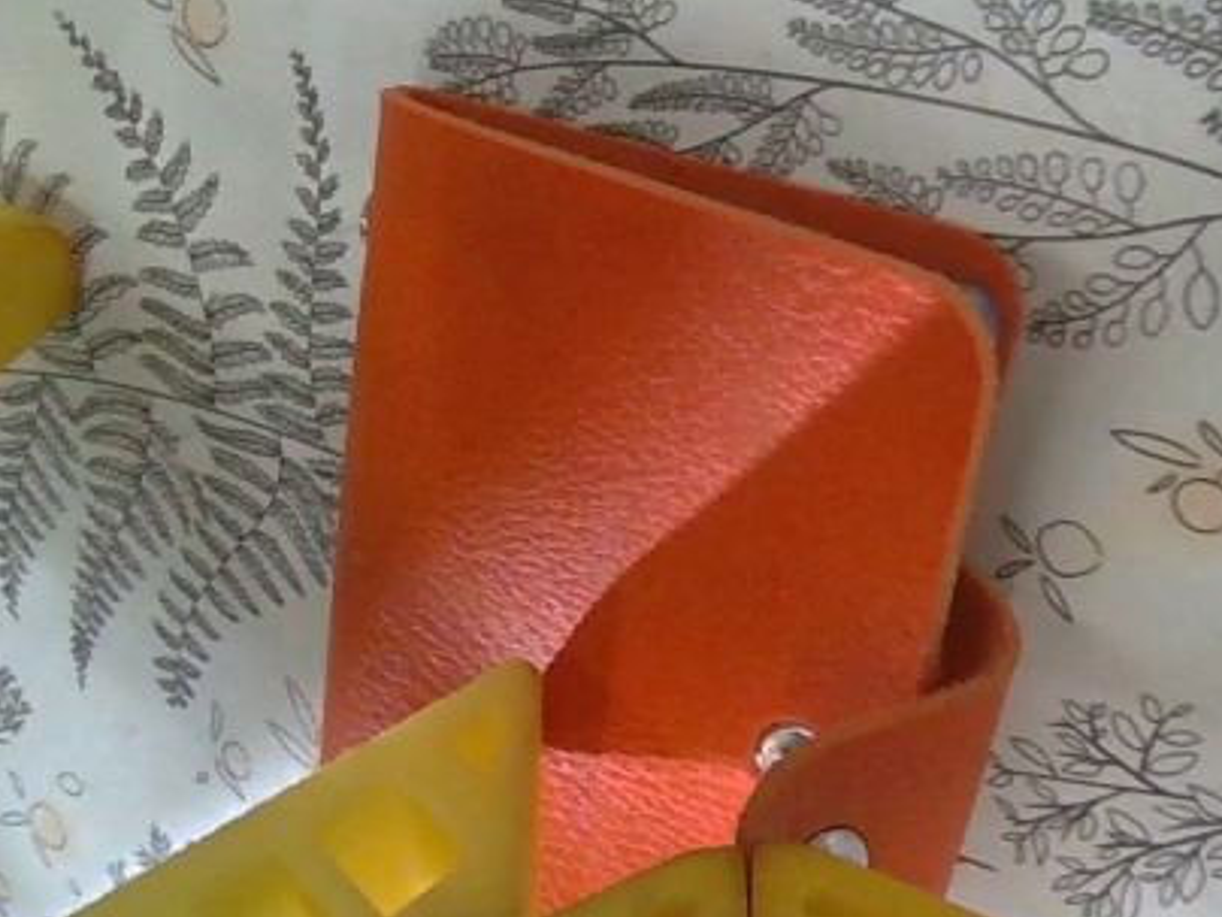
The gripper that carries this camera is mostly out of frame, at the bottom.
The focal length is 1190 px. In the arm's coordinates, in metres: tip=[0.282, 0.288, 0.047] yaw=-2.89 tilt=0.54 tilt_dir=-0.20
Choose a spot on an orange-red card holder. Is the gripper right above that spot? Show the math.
Orange-red card holder: at (663, 458)
Spot straight below the gripper: (899, 734)
Error right in the picture ≈ -0.018 m
Error up in the picture ≈ 0.031 m
Picture right, in the arm's axes = (cos(yaw), sin(yaw)) = (cos(-2.89), sin(-2.89)) = (-0.969, -0.249)
Picture up, in the arm's axes = (-sin(yaw), cos(yaw)) = (0.249, -0.969)
Move = error right * picture right + error up * picture up = -0.018 * (-0.969, -0.249) + 0.031 * (0.249, -0.969) = (0.025, -0.026) m
Goal = tip + move = (0.282, 0.288) + (0.025, -0.026) = (0.307, 0.262) m
Distance to move = sqrt(0.025^2 + (-0.026)^2) = 0.036 m
Lined up (within 0.02 m)? 0.036 >= 0.02, so no
